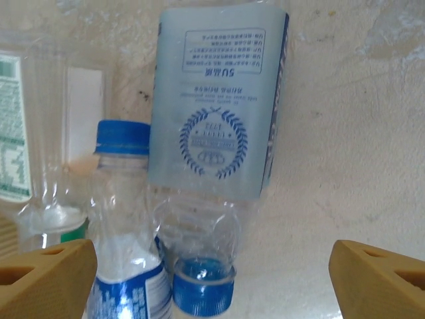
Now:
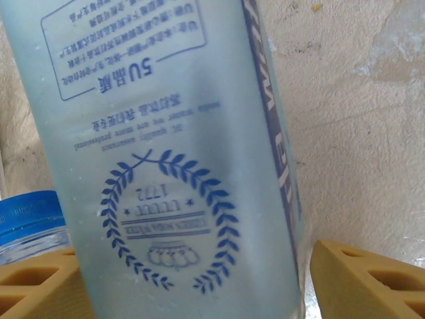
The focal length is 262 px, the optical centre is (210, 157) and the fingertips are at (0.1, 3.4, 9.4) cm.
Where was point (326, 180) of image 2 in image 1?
[336, 125]
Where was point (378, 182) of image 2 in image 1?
[372, 125]
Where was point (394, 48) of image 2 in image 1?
[381, 37]
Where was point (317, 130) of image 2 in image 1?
[330, 91]
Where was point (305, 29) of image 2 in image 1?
[323, 26]
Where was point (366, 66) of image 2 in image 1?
[363, 49]
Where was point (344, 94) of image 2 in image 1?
[349, 67]
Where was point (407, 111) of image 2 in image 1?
[390, 77]
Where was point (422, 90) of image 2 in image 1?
[399, 64]
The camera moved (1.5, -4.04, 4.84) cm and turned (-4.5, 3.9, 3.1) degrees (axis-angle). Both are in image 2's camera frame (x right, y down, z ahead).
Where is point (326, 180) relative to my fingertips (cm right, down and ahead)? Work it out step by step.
Same point in image 1: (336, 125)
Lens distortion: small
Corrected for the turn = (336, 125) rotated by (4.5, -3.9, -3.1) degrees = (314, 99)
Parallax in y = 99 - 180 = -81 px
Pixels from centre = 99 - 157 = -58 px
Depth = (focal length * move down - pixels from centre * move ahead) / parallax = (262 * (-4.04) - (-58) * 4.84) / (-81) = (-1058.48 - (-280.72)) / (-81) = -777.76 / (-81) = 9.6 cm
Right of the camera = (x - centre x) * depth / focal length = (326 - 210) * 9.6 / 262 = 4.3 cm
Down from the camera = (y - centre y) * depth / focal length = (180 - 157) * 9.6 / 262 = 0.8 cm
Offset = (right, down, depth) - fingertips = (4.3, 0.8, 9.6) - (0.1, 3.4, 9.4) = (4.2, -2.6, 0.2) cm
Between the fingers? no
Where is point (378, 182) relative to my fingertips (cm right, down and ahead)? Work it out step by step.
Same point in image 1: (372, 125)
Lens distortion: small
Corrected for the turn = (372, 125) rotated by (4.5, -3.9, -3.1) degrees = (348, 97)
Parallax in y = 97 - 182 = -85 px
Pixels from centre = 97 - 157 = -60 px
Depth = (focal length * move down - pixels from centre * move ahead) / parallax = (262 * (-4.04) - (-60) * 4.84) / (-85) = (-1058.48 - (-290.4)) / (-85) = -768.08 / (-85) = 9.0 cm
Right of the camera = (x - centre x) * depth / focal length = (378 - 210) * 9.0 / 262 = 5.8 cm
Down from the camera = (y - centre y) * depth / focal length = (182 - 157) * 9.0 / 262 = 0.9 cm
Offset = (right, down, depth) - fingertips = (5.8, 0.9, 9.0) - (0.1, 3.4, 9.4) = (5.7, -2.5, -0.4) cm
Between the fingers? no
